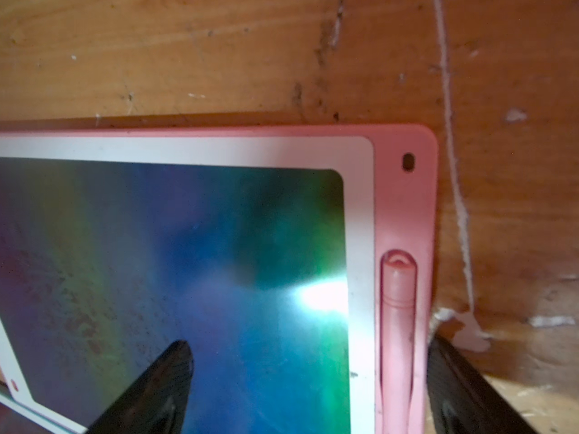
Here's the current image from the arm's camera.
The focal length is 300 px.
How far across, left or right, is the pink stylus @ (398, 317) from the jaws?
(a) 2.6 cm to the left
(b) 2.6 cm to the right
(b)
